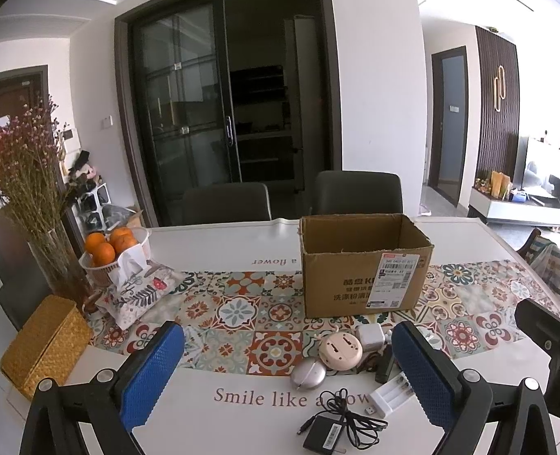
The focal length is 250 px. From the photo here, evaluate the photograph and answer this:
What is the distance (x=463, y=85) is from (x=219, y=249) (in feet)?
12.59

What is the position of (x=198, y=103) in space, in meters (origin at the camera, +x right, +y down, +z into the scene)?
(-0.584, -0.904, 1.585)

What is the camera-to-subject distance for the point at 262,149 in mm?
3502

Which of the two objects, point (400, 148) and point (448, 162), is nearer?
point (400, 148)

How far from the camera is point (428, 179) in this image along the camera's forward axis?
348.8cm

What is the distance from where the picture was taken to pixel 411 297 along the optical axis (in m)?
0.43

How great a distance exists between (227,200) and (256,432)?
80.7cm

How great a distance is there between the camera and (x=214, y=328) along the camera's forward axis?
18.25 inches

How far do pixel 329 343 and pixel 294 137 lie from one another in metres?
1.67

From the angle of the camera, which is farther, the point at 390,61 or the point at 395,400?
the point at 390,61

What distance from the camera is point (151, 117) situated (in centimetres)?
162.4

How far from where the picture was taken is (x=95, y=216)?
1671 mm

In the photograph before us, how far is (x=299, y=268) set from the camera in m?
0.62

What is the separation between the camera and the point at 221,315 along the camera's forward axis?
49.8cm

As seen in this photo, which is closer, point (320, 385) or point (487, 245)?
point (320, 385)

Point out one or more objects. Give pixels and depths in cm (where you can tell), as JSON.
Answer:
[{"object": "dried-flower vase", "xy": [58, 260]}, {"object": "white basket", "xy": [95, 269], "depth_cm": 55.7}]

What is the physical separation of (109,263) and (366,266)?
0.65 metres

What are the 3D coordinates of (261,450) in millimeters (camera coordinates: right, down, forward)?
(-29, 302, 242)
